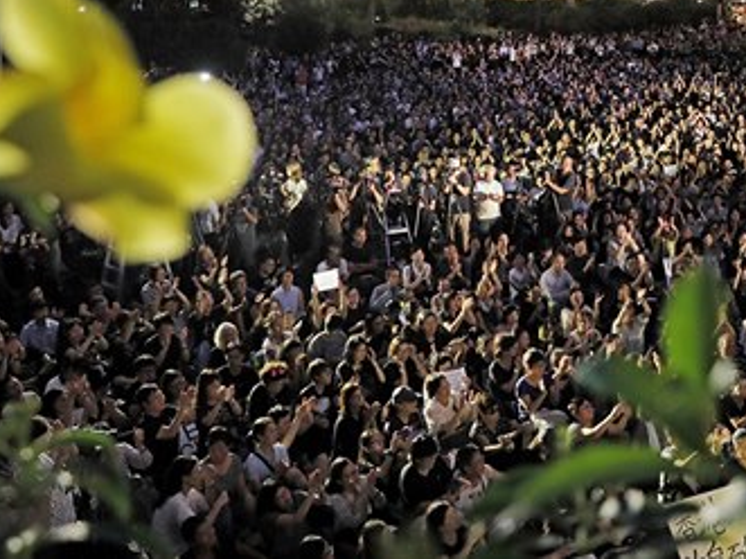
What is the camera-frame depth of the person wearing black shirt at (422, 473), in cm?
628.1
